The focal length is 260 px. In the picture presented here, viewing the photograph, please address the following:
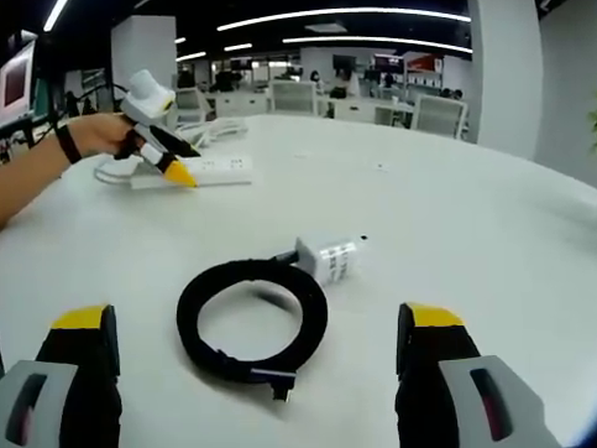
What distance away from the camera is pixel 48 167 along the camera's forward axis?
24.8 cm

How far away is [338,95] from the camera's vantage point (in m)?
2.69

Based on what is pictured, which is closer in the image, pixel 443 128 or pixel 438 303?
pixel 438 303

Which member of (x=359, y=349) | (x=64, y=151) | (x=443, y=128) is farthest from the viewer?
(x=443, y=128)

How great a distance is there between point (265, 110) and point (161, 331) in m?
2.88

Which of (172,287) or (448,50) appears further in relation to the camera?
(448,50)

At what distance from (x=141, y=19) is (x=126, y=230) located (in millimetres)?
4917

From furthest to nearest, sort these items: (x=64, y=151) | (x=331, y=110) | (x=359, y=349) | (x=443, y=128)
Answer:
(x=331, y=110)
(x=443, y=128)
(x=64, y=151)
(x=359, y=349)

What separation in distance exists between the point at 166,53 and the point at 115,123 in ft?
15.18

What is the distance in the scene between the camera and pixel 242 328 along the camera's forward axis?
0.18 metres

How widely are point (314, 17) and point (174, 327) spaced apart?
18.155 ft

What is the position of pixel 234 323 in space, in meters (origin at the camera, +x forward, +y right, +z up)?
(0.178, -0.045, -0.074)

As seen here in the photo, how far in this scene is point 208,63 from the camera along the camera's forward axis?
4.77 meters

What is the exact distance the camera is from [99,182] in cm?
39.7

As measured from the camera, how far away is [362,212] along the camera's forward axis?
0.34m

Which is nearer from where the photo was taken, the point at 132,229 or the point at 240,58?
the point at 132,229

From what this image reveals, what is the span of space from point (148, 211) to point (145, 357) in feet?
0.76

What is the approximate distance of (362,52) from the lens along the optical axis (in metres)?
4.42

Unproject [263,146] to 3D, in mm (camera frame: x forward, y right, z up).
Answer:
(613, -82, 188)

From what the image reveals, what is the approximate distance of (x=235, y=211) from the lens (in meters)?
0.33

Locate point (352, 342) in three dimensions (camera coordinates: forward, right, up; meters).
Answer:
(0.170, 0.041, -0.084)

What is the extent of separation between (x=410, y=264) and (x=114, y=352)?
250mm

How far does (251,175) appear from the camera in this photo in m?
0.41
